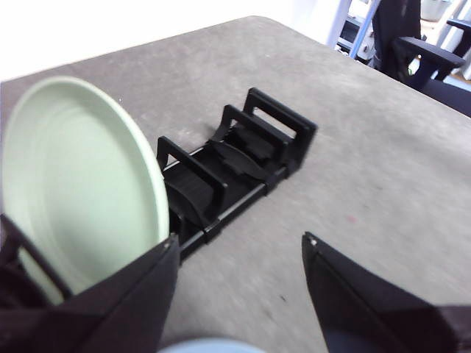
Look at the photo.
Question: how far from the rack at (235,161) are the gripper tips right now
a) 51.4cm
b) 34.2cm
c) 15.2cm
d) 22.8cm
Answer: b

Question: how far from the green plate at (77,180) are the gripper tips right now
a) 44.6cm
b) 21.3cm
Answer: b

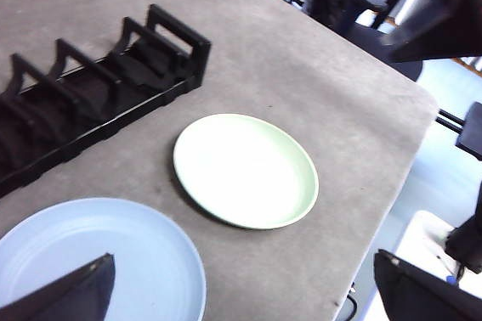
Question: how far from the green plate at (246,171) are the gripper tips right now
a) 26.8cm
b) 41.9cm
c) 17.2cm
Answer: b

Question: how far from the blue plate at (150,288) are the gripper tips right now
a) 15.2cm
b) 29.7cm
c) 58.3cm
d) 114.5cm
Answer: b

